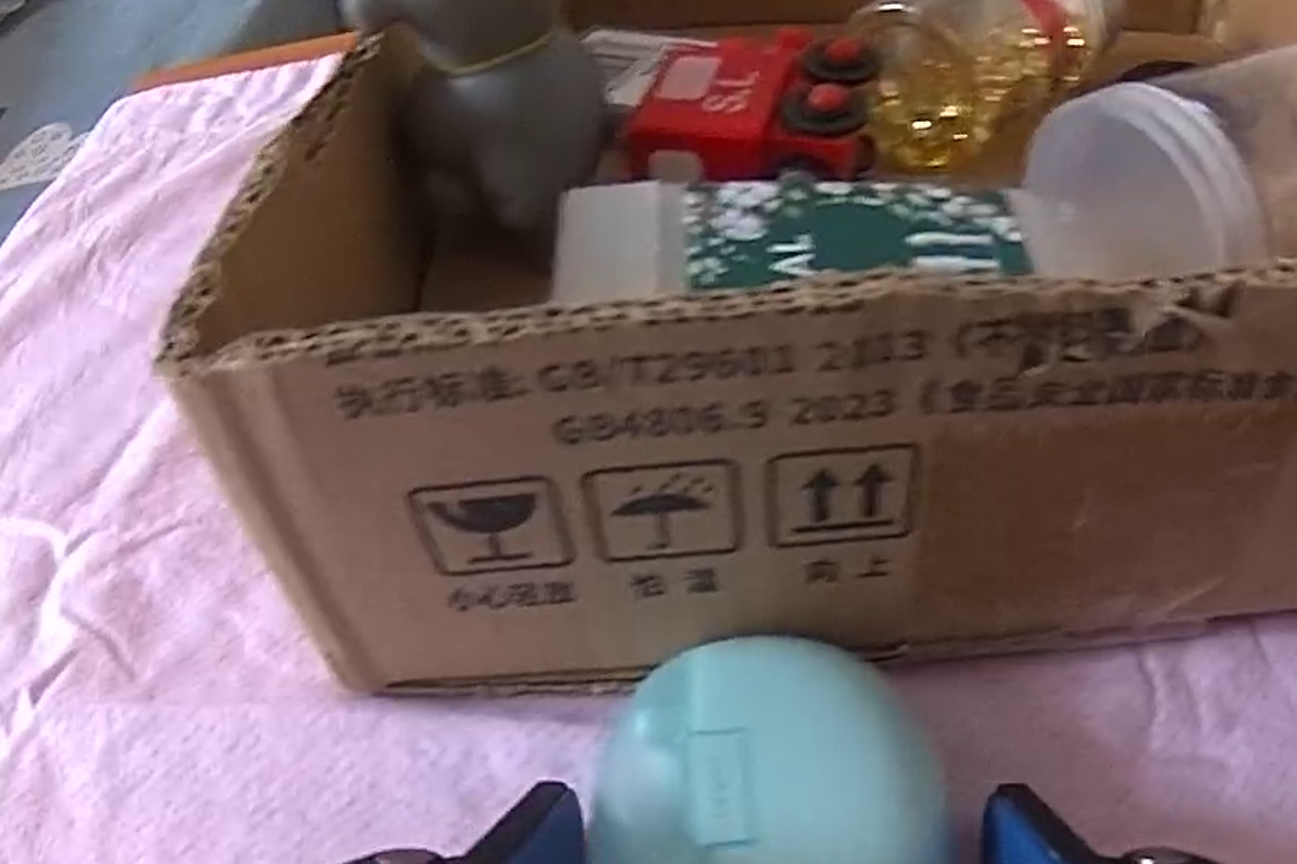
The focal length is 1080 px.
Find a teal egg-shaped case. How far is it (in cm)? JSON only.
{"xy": [770, 825], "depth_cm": 13.1}
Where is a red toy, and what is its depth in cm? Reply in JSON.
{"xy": [756, 109], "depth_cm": 20.9}
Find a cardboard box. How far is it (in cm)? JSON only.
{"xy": [1089, 478], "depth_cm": 14.6}
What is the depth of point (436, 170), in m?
0.203
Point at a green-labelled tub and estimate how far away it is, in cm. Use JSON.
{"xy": [799, 239], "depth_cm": 16.4}
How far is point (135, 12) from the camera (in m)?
0.597
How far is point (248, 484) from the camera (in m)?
0.131
